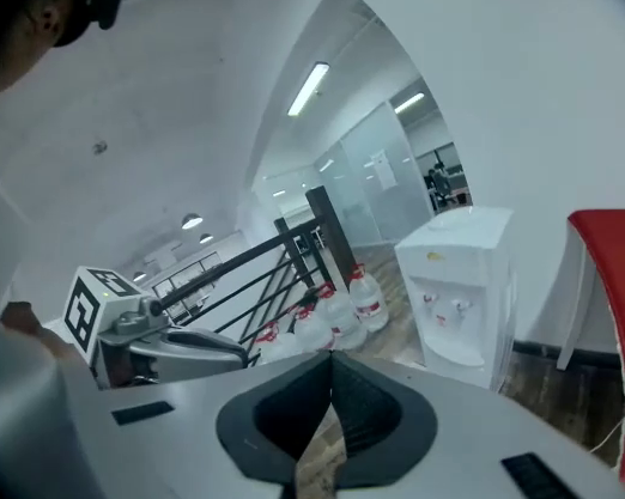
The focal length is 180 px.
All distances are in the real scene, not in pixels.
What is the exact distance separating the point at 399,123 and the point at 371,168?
0.971 metres

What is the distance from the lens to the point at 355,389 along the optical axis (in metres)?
0.074

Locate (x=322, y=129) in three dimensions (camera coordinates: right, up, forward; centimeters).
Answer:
(17.6, 261.4, 356.4)

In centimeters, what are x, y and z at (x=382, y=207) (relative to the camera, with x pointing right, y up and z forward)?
(141.0, 87.1, 345.8)

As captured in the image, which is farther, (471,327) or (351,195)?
(351,195)

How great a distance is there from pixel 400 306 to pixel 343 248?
2.570 ft

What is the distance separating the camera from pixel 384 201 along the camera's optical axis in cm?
336.3

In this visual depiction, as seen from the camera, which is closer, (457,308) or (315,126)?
(457,308)

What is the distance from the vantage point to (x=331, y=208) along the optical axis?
1668 mm

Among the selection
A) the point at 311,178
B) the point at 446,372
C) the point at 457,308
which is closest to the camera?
the point at 457,308

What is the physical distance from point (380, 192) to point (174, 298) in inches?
139.74

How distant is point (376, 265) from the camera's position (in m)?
2.795

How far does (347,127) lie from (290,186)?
1850mm

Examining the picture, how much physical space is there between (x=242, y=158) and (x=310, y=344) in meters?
2.601

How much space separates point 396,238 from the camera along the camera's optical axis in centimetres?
348.0

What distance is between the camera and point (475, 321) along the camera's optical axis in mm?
364

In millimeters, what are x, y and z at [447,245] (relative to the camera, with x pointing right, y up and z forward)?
(319, 13, 361)

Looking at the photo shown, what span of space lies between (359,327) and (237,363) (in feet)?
4.536

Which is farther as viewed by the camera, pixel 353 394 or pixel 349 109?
pixel 349 109

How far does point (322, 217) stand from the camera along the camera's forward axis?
1.652 m

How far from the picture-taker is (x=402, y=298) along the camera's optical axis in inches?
63.47

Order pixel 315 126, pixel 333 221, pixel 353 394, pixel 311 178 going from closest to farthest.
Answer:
pixel 353 394
pixel 333 221
pixel 315 126
pixel 311 178

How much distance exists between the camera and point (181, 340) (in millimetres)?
158
